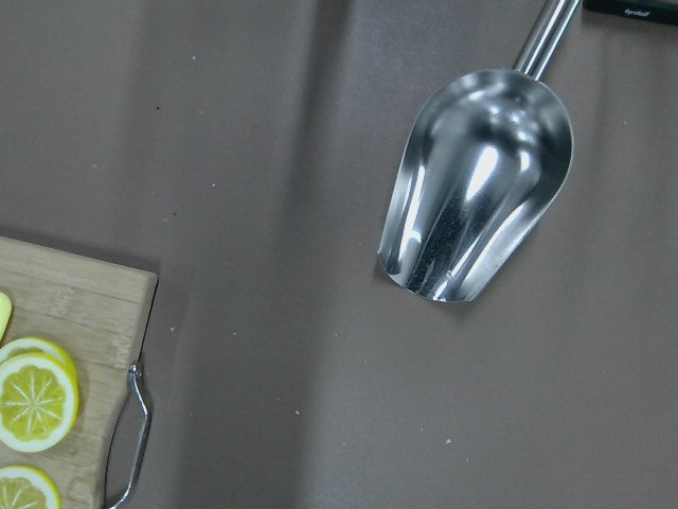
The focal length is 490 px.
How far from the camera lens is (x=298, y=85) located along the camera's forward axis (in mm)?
336

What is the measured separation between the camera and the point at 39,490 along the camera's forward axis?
30.9 centimetres

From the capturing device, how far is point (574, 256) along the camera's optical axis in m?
0.326

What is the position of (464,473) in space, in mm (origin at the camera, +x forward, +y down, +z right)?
(322, 145, 82)

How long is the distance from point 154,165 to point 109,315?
0.104m

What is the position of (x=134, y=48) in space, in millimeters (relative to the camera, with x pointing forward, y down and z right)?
(340, -142, -144)

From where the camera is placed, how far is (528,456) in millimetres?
322

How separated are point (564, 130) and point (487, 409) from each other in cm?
18.3

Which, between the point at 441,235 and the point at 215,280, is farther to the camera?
the point at 215,280

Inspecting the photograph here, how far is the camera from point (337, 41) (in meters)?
0.337

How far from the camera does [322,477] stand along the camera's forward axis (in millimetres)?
325

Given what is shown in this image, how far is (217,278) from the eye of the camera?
1.090ft

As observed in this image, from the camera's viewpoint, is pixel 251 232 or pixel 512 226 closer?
pixel 512 226

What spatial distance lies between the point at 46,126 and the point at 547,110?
0.330m

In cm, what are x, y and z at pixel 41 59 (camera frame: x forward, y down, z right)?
(34.2, -13.5, -20.9)

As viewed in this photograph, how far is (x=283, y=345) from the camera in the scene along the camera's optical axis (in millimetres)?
329

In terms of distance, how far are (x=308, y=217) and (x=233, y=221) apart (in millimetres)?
51

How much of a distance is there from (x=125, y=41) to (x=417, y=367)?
0.301 metres

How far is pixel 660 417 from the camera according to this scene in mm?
320

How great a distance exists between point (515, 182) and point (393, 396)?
157 mm
